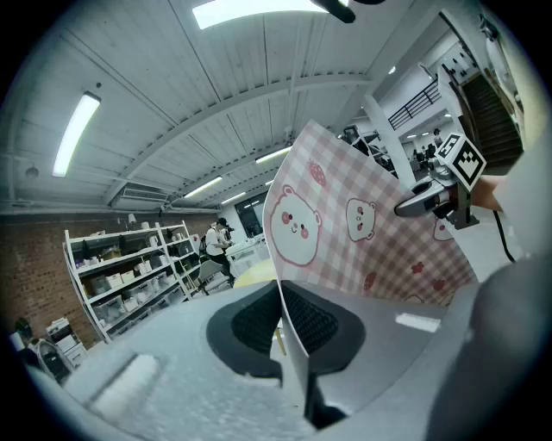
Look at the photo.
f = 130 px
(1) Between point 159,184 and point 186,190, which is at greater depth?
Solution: Point 186,190
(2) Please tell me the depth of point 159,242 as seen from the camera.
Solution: 2.23 m
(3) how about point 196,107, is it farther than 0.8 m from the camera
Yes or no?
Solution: Yes
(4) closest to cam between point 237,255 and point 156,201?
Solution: Point 237,255
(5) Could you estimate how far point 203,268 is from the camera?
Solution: 1.86 m
